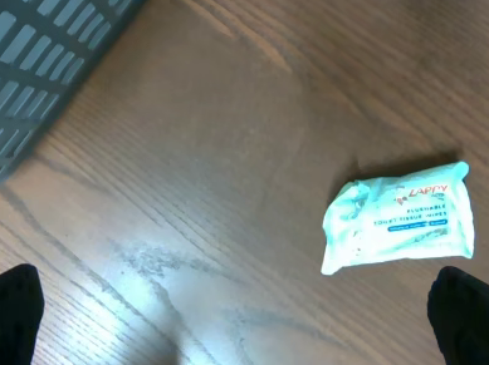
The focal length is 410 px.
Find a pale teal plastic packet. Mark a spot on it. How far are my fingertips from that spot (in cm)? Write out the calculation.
Where the fingertips would meet: pixel (228, 289), depth ≈ 9.5 cm
Pale teal plastic packet: pixel (396, 217), depth ≈ 33.7 cm
Ahead = object depth - fingertip depth = 33.7 - 9.5 = 24.2 cm
Right of the fingertips ≈ 13.7 cm
Down from the fingertips ≈ 2.7 cm
Distance = sqrt(ahead^2 + right^2 + down^2) = sqrt(24.2^2 + 13.7^2 + 2.7^2) = 27.9 cm
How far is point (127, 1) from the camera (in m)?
0.332
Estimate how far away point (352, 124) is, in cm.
36.7
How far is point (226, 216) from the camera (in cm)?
36.9
